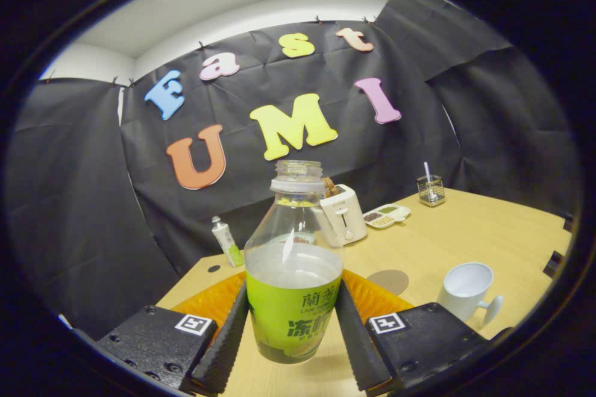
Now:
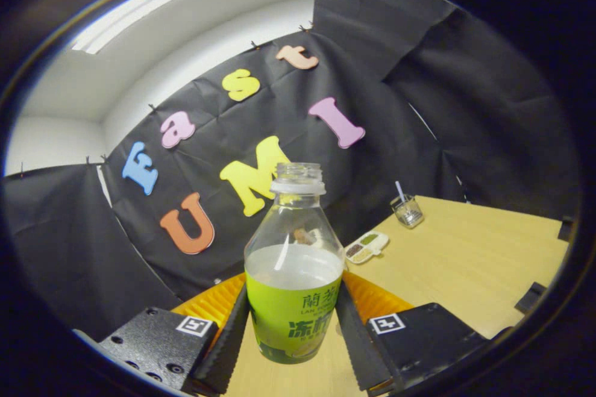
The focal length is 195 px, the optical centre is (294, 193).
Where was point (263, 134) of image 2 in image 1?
[306, 89]
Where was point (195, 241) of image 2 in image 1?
[200, 174]
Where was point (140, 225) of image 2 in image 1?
[143, 148]
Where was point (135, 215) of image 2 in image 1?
[142, 138]
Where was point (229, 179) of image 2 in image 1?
[259, 119]
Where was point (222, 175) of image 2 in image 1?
[253, 115]
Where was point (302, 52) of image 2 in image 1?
[360, 37]
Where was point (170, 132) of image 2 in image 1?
[212, 67]
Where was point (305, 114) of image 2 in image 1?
[350, 85]
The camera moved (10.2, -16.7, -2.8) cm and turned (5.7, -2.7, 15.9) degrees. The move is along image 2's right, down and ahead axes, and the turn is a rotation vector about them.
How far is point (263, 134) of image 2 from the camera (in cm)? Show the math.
Same point in image 1: (306, 89)
Lens distortion: too large to triangulate
Estimated depth: about 90.4 cm
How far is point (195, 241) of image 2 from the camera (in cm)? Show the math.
Same point in image 1: (200, 174)
Lens distortion: too large to triangulate
Estimated depth: about 87.9 cm
